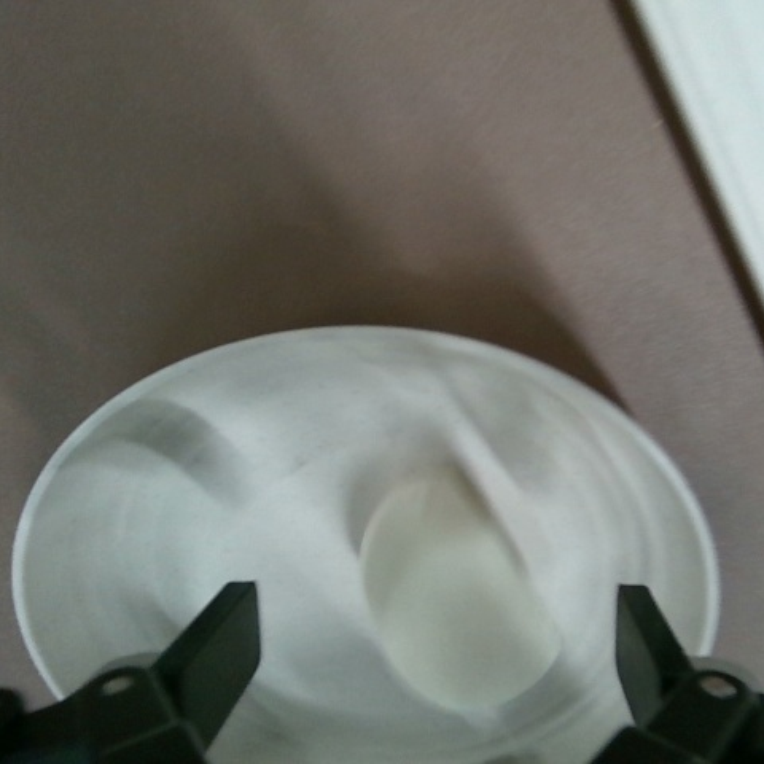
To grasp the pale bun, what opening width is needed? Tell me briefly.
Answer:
Close to 4.7 cm.
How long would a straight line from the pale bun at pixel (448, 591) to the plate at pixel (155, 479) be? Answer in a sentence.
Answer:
My estimate is 8.7 cm.
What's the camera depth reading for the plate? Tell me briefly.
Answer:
17.0 cm, roughly.
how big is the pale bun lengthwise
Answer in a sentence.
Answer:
I make the pale bun about 6.6 cm.
